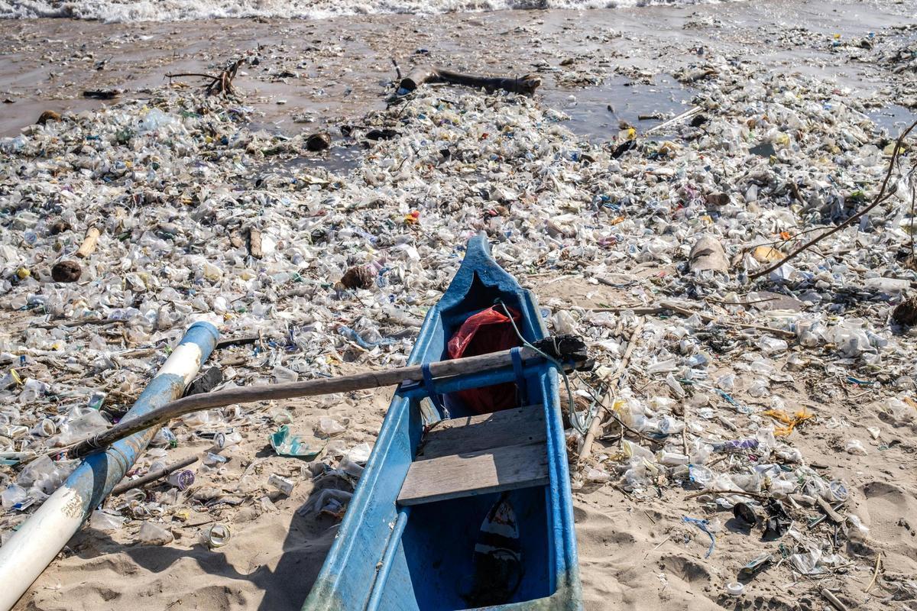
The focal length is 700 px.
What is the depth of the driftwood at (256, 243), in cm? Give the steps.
Endpoints: (254, 227), (256, 258)
Real size ≈ 30.2 cm
Size in pixels = sqrt((256 - 254)^2 + (258 - 227)^2) = 31 px
Depth = focal length * real size / size in pixels = 700 * 30.2 / 31 = 681.9 cm
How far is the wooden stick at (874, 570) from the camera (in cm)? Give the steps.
Endpoints: (881, 553), (867, 593)
Real size ≈ 19.9 cm
Size in pixels = sqrt((881 - 867)^2 + (593 - 553)^2) = 42 px
Depth = focal length * real size / size in pixels = 700 * 19.9 / 42 = 331.7 cm
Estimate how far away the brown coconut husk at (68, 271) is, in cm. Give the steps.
Endpoints: (51, 271), (82, 271)
Real size ≈ 28.1 cm
Size in pixels = 82 - 51 = 31 px
Depth = focal length * real size / size in pixels = 700 * 28.1 / 31 = 634.5 cm
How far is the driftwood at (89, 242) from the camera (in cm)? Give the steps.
Endpoints: (97, 228), (81, 257)
Real size ≈ 32.2 cm
Size in pixels = sqrt((97 - 81)^2 + (257 - 228)^2) = 33 px
Depth = focal length * real size / size in pixels = 700 * 32.2 / 33 = 683.0 cm
